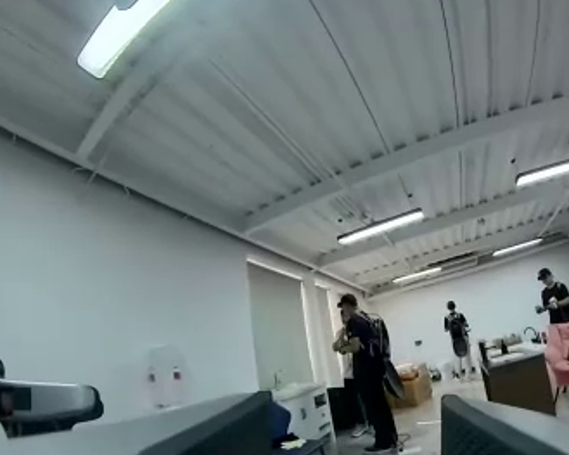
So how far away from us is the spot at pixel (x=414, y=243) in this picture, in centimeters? The distance from the camera to the spot at pixel (x=414, y=243) is 410.8 cm.
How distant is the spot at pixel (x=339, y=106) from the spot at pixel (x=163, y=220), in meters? The segment joining the spot at pixel (x=163, y=220) and the spot at pixel (x=339, y=106) has a length of 1.982 m.
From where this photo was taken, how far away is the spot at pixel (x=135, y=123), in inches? Along the camera's viewing axis, the spot at pixel (x=135, y=123) is 81.5 in out.
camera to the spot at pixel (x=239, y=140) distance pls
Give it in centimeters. From the viewpoint of this photo, the spot at pixel (x=239, y=140) is 233.5 cm away.
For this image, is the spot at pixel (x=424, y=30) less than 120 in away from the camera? yes
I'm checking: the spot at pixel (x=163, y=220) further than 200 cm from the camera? yes
